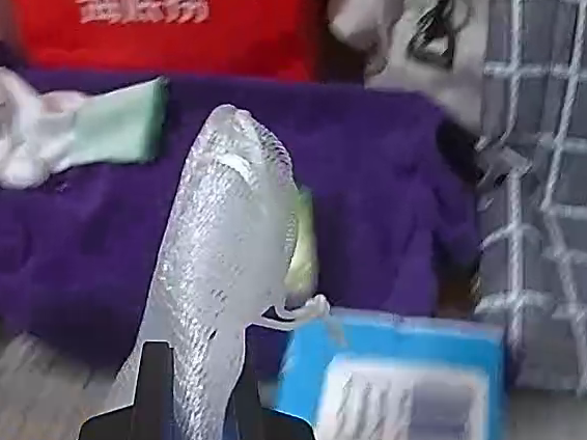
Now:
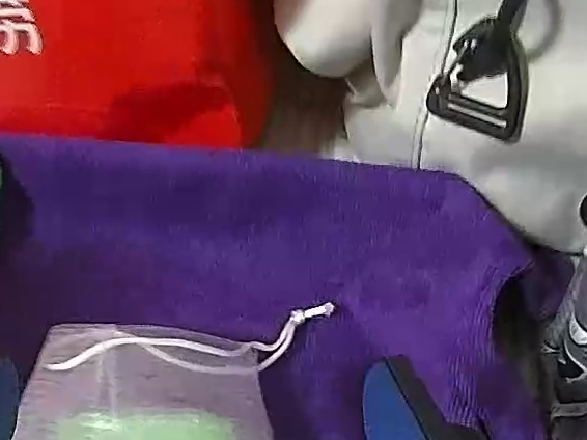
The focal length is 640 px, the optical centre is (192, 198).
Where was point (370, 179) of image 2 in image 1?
[376, 98]
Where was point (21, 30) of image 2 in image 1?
[197, 7]
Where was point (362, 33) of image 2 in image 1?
[373, 23]
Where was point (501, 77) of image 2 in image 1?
[444, 39]
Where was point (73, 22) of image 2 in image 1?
[225, 4]
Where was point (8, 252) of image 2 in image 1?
[168, 137]
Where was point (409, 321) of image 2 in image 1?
[397, 153]
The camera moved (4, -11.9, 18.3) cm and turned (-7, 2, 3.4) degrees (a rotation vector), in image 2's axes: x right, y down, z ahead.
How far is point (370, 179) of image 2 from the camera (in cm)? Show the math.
Same point in image 1: (376, 98)
Lens distortion: too large to triangulate
Estimated depth ~ 22.1 cm
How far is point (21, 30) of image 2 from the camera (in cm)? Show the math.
Same point in image 1: (197, 7)
Lens distortion: too large to triangulate
Estimated depth ~ 22.1 cm
